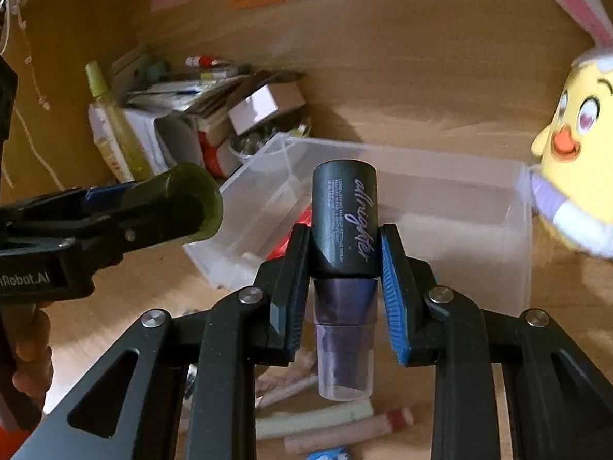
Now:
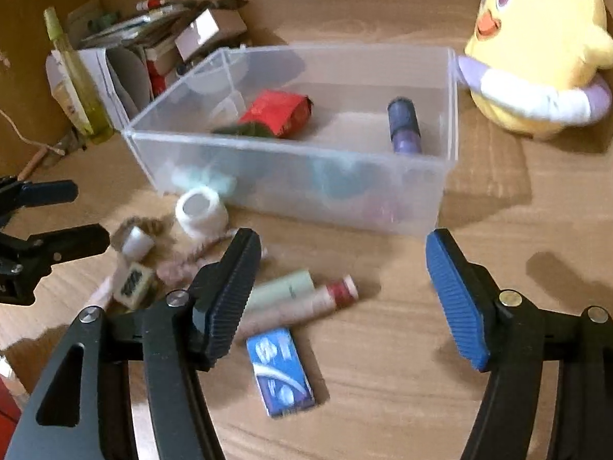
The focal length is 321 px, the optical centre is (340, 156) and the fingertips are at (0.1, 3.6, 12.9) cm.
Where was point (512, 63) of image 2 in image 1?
[587, 195]
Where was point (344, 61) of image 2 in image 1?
[413, 166]
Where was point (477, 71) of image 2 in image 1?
[553, 201]
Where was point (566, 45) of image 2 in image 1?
out of view
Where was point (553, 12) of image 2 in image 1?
out of view
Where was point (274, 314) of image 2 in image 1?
[334, 434]
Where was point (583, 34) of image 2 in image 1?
out of view
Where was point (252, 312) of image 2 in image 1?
[315, 431]
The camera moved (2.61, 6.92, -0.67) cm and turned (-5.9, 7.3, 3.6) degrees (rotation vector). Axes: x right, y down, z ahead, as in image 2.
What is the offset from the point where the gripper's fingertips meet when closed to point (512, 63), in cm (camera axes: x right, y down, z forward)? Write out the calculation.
Match in image 1: (587, 195)
Lens distortion: too large to triangulate
Depth ≈ 21.6 cm
Right of the camera ≈ 13.3 cm
Down from the camera ≈ -7.2 cm
From the fingertips = (right, down, depth) - fingertips = (13.3, -7.2, 21.6) - (0.1, 3.6, 12.9) = (13.2, -10.8, 8.7) cm
Between the fingers? no
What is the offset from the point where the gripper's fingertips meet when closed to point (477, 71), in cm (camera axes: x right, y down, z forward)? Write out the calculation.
Match in image 1: (553, 201)
Lens distortion: too large to triangulate
Depth ≈ 22.9 cm
Right of the camera ≈ 10.7 cm
Down from the camera ≈ -6.7 cm
From the fingertips = (right, down, depth) - fingertips = (10.7, -6.7, 22.9) - (0.1, 3.6, 12.9) = (10.6, -10.3, 10.0) cm
Between the fingers? no
